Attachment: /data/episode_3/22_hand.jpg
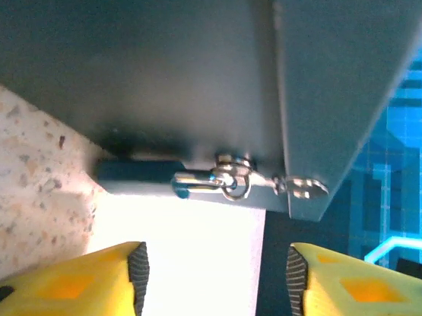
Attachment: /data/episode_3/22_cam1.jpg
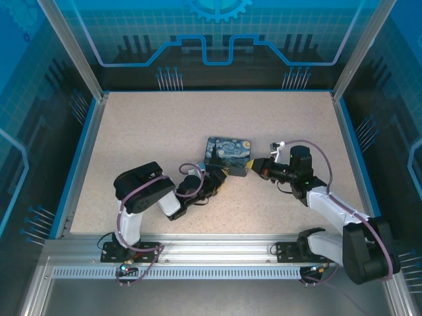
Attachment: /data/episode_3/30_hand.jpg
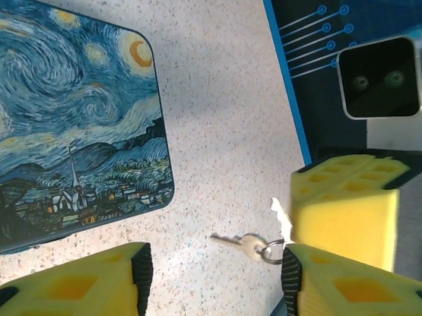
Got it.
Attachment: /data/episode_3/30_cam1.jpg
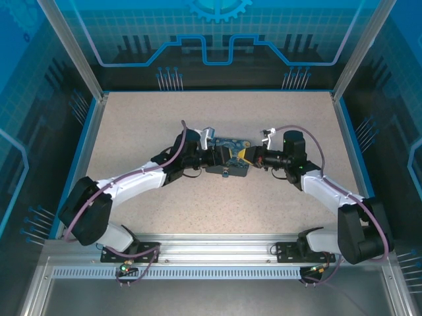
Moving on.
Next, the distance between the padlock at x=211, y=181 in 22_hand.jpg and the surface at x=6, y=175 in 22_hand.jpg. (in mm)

I'd say 50 millimetres.

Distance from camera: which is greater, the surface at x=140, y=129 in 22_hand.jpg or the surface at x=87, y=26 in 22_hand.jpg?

The surface at x=140, y=129 in 22_hand.jpg is further away.

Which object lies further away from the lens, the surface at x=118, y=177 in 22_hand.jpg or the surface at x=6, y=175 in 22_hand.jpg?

My answer is the surface at x=118, y=177 in 22_hand.jpg.

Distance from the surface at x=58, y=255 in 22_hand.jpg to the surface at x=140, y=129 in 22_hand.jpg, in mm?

Estimated: 44 millimetres.

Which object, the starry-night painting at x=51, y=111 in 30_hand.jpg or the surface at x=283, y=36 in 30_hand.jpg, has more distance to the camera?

It's the surface at x=283, y=36 in 30_hand.jpg.

